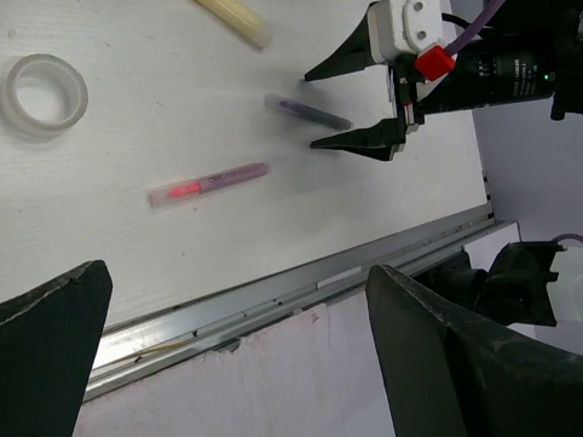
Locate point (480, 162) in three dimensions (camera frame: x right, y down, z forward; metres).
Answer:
(0.318, -0.094, 0.826)

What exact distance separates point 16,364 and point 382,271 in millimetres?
93

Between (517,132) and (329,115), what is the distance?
0.43 m

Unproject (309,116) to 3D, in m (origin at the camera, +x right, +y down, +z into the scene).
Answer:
(0.017, -0.102, 0.481)

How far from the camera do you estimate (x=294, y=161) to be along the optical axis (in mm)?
465

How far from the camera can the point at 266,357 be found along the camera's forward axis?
16.24 inches

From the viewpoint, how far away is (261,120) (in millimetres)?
440

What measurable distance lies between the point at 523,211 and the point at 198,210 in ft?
2.02

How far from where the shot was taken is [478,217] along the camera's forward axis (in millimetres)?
745

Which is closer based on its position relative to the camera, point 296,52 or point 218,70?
point 218,70

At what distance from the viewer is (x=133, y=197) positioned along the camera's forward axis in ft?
1.12

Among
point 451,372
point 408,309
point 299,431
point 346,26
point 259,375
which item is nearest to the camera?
point 451,372

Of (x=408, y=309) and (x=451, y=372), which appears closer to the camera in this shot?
(x=451, y=372)

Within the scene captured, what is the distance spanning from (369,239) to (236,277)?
0.19m

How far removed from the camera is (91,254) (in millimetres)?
316

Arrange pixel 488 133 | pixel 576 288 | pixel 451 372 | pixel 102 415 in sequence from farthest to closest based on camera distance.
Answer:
1. pixel 488 133
2. pixel 576 288
3. pixel 102 415
4. pixel 451 372

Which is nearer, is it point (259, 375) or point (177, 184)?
point (177, 184)

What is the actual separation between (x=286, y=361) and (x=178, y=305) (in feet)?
0.40

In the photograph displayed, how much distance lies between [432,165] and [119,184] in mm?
447

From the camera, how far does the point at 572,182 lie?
74.8 centimetres

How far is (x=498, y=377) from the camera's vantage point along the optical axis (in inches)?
2.78

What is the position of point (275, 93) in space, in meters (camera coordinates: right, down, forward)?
(-0.016, -0.119, 0.456)

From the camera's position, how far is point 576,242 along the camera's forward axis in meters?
0.76
